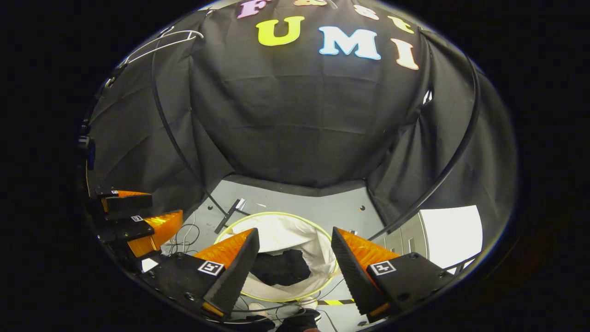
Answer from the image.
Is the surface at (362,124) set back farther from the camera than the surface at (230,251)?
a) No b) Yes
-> b
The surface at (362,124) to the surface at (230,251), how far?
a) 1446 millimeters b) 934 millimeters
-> b
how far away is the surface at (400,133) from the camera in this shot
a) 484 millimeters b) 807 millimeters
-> b
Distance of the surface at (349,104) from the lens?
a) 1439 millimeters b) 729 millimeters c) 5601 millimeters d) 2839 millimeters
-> b
